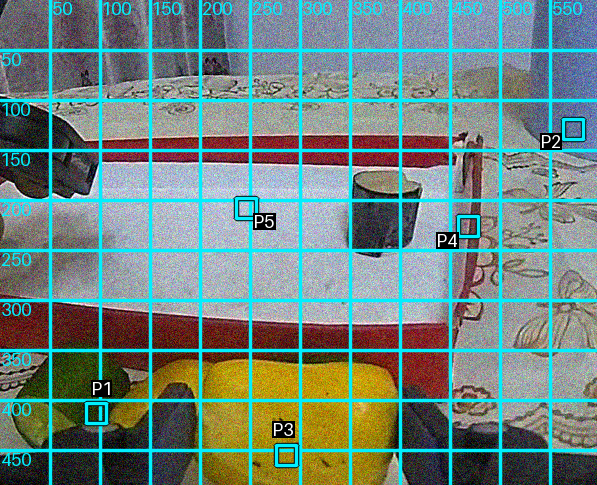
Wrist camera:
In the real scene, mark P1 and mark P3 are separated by 0.121 metres, point to point.
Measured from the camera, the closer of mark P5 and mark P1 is mark P1.
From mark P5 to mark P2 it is 0.240 metres.
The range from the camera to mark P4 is 0.304 metres.
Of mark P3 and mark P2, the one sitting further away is mark P2.
